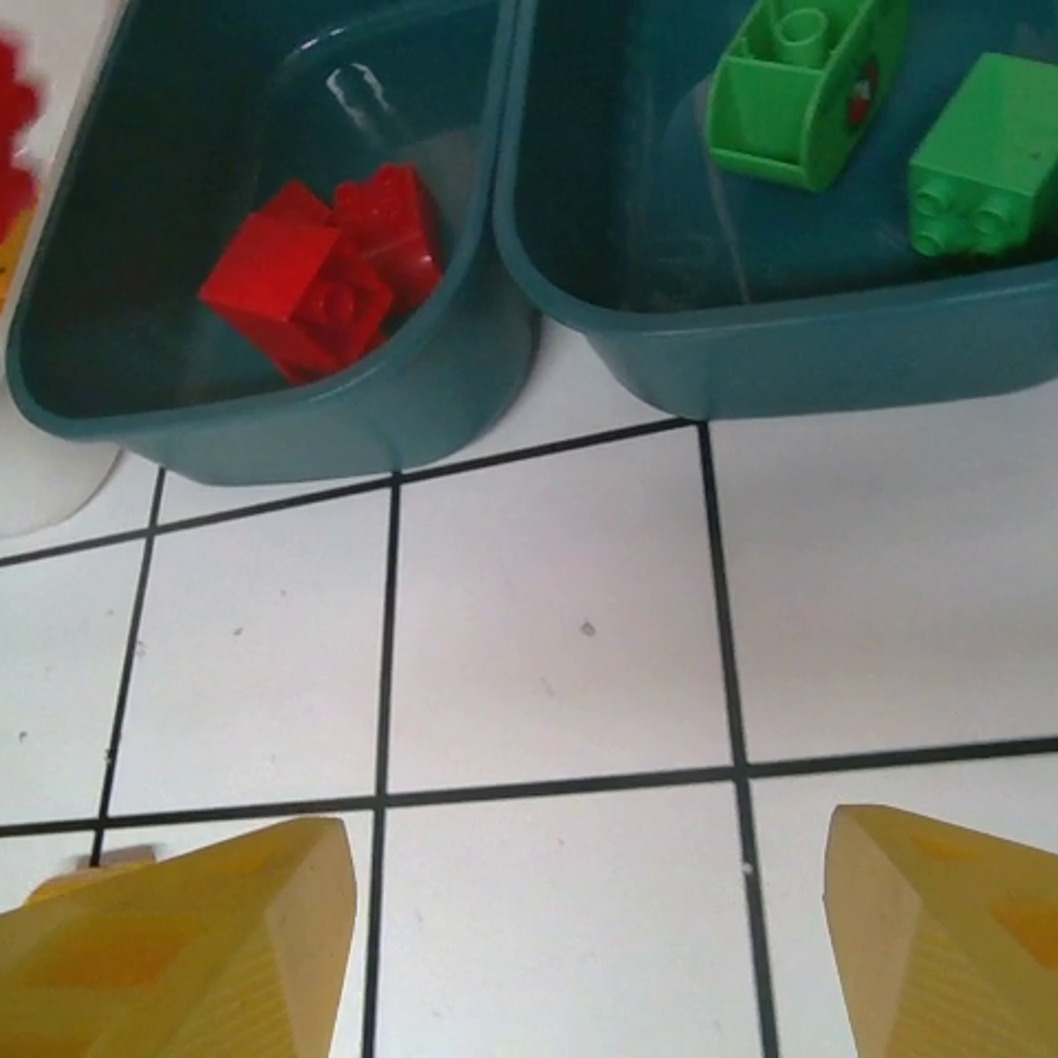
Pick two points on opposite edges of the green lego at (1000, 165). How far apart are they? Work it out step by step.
Real span ~ 4.8 cm
Opposite edges: (978, 254), (1027, 59)
Span in pixels = sqrt((1027 - 978)**2 + (254 - 59)**2) = 201 px
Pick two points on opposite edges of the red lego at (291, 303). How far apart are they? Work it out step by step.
Real span ~ 4.4 cm
Opposite edges: (254, 344), (349, 240)
Span in pixels = sqrt((349 - 254)**2 + (344 - 240)**2) = 141 px
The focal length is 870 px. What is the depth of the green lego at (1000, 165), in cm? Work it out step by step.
Depth = focal length * real span / span in pixels = 870 * 4.8 / 201 = 20.8 cm
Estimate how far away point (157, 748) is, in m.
0.273
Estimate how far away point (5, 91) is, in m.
0.155
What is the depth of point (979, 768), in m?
0.194
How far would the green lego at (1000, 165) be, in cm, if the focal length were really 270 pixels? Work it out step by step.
Depth = focal length * real span / span in pixels = 270 * 4.8 / 201 = 6.4 cm
